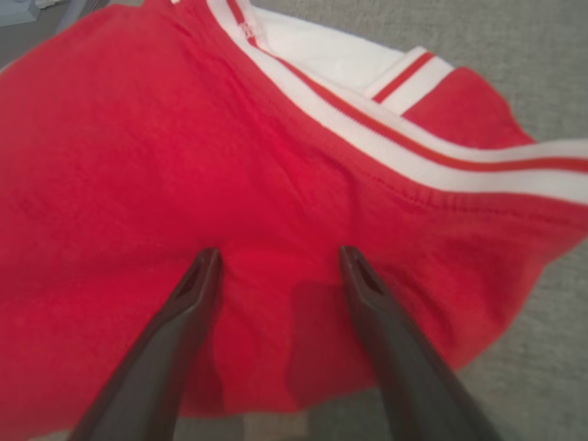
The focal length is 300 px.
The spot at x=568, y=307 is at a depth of 7.8 centimeters.
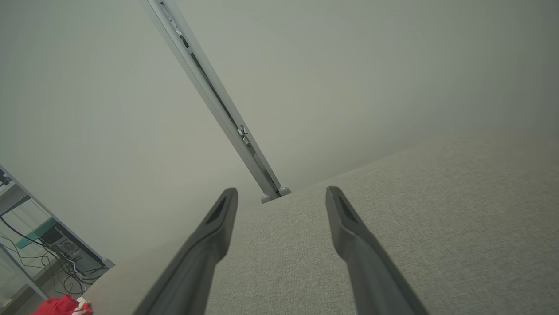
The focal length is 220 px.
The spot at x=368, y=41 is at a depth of 57.5 centimeters.
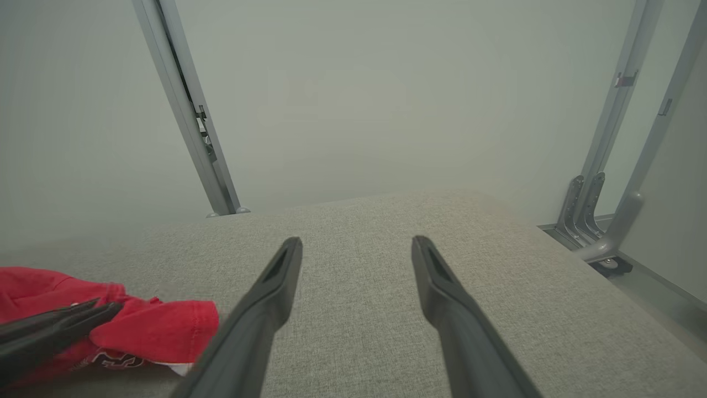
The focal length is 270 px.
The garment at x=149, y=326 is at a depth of 18.1 centimeters.
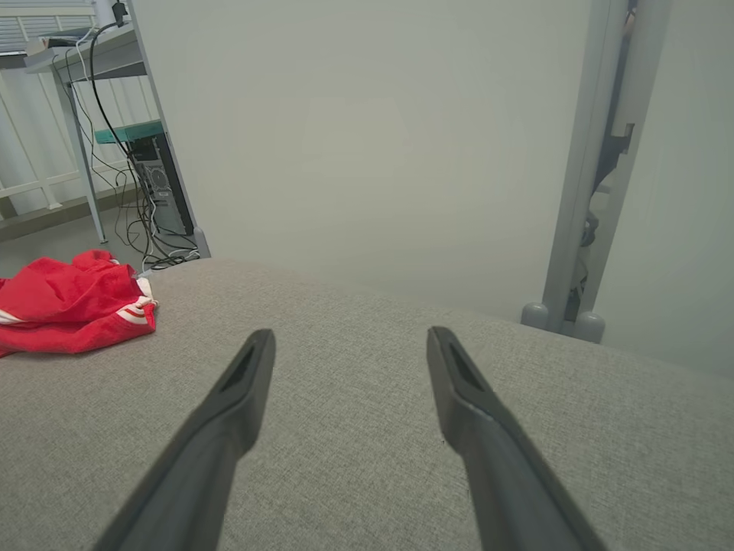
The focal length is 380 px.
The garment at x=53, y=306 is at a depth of 34.6 centimeters.
